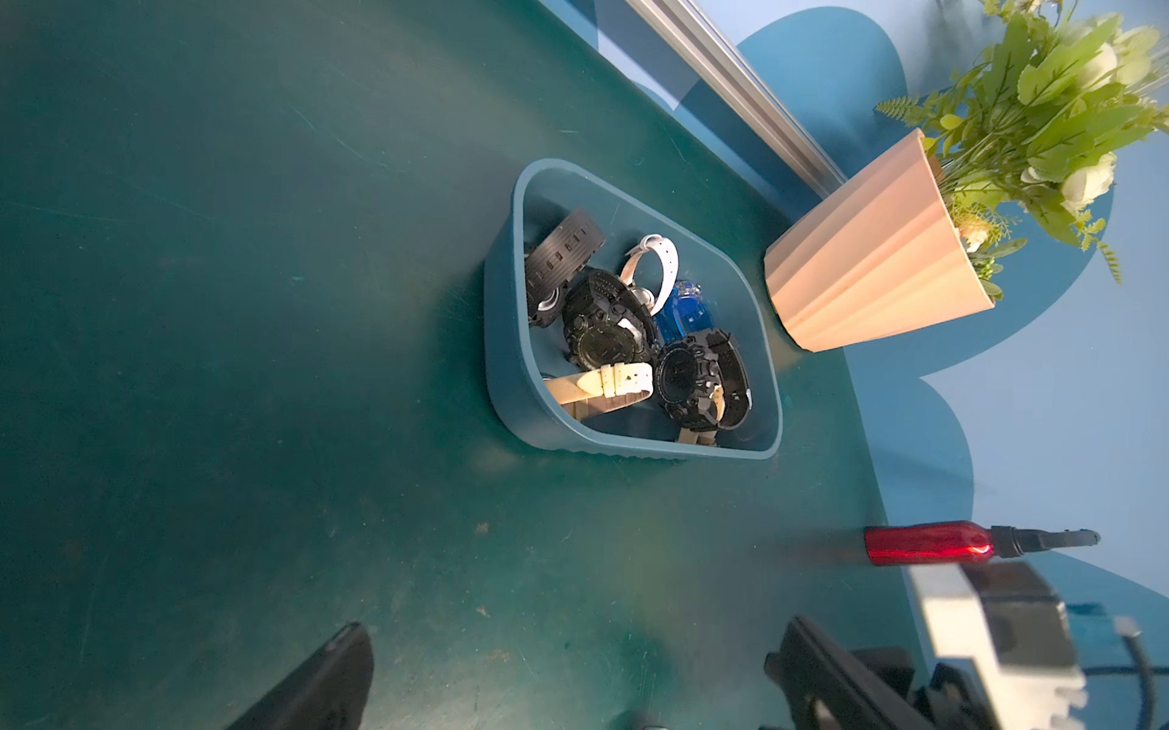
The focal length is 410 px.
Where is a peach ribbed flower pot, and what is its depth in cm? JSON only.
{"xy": [870, 272], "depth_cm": 43.3}
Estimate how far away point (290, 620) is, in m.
0.162
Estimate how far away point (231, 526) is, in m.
0.159
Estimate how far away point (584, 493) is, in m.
0.265
